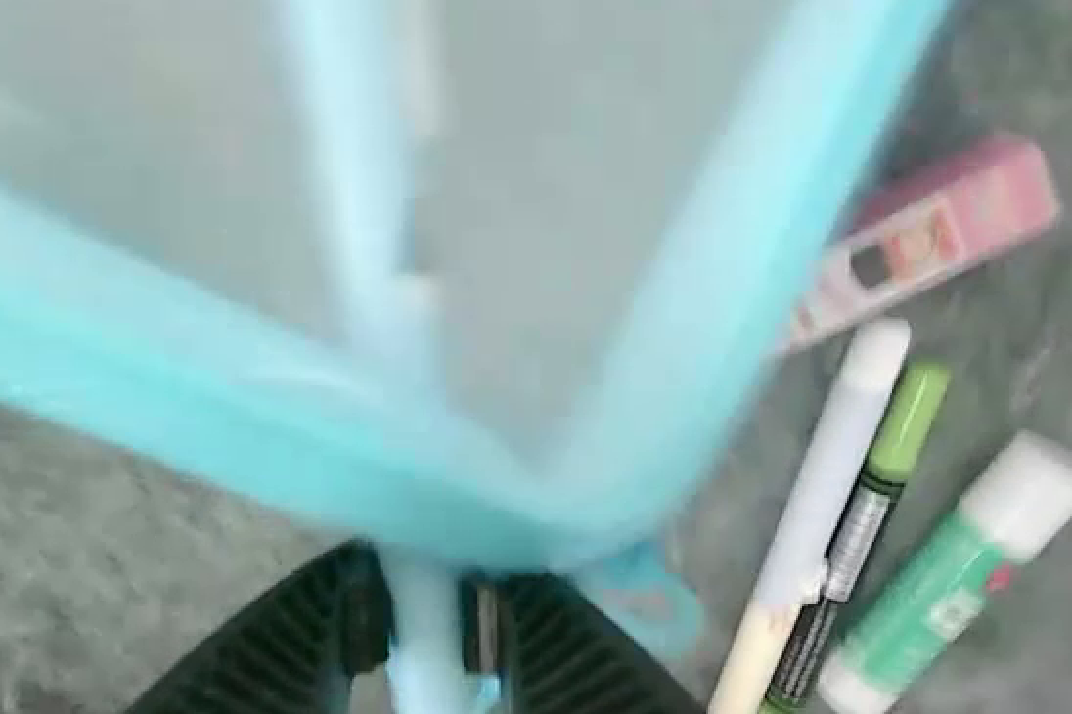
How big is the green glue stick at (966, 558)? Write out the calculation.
True size ≈ 8.5 cm
Edge pixels: (830, 702), (1066, 453)
Size in pixels = √((1066 − 830)² + (702 − 453)²) = 343 px
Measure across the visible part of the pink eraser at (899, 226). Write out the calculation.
True size ≈ 2.1 cm
Edge pixels: (882, 192), (929, 286)
Size in pixels = √((929 − 882)² + (286 − 192)²) = 105 px
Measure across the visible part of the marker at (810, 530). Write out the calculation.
True size ≈ 1.2 cm
Edge pixels: (782, 519), (829, 538)
Size in pixels = √((829 − 782)² + (538 − 519)²) = 51 px
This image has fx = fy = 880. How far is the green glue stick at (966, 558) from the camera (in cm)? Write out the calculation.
Distance = focal length × true size / size in pixels = 880 × 8.5 / 343 = 21.8 cm
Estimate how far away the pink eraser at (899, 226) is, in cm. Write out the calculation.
Distance = focal length × true size / size in pixels = 880 × 2.1 / 105 = 17.6 cm
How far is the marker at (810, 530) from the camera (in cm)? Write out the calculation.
Distance = focal length × true size / size in pixels = 880 × 1.2 / 51 = 20.7 cm
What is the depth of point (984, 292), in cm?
19.3
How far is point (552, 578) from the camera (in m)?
0.122
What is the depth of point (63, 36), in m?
0.159
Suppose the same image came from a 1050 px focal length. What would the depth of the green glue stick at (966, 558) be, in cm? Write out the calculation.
Distance = focal length × true size / size in pixels = 1050 × 8.5 / 343 = 26.0 cm
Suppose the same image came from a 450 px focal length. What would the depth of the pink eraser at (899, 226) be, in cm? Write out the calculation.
Distance = focal length × true size / size in pixels = 450 × 2.1 / 105 = 9.0 cm
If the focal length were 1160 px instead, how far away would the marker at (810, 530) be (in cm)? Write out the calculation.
Distance = focal length × true size / size in pixels = 1160 × 1.2 / 51 = 27.3 cm
